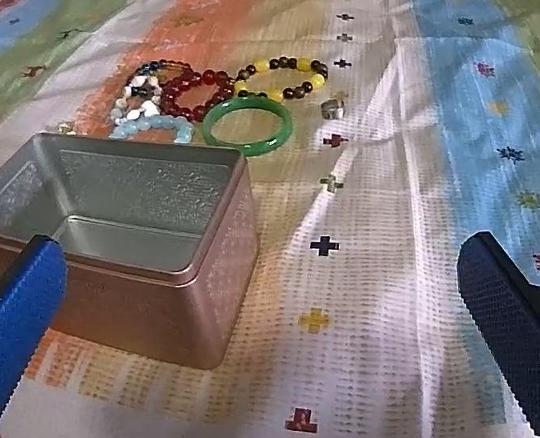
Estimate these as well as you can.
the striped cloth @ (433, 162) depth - 34.5 cm
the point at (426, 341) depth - 23.5 cm
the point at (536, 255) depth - 27.4 cm
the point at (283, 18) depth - 53.2 cm
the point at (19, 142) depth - 38.4 cm
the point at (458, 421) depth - 20.1 cm
